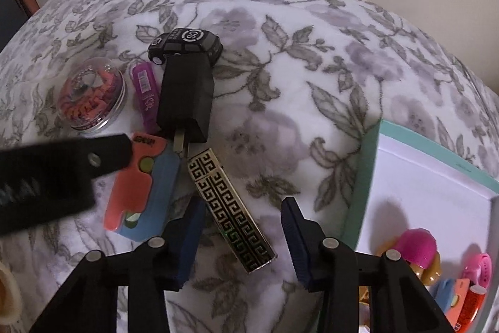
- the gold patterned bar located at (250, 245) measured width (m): 0.020
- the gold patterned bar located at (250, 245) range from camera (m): 0.115
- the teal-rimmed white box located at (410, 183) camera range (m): 0.134
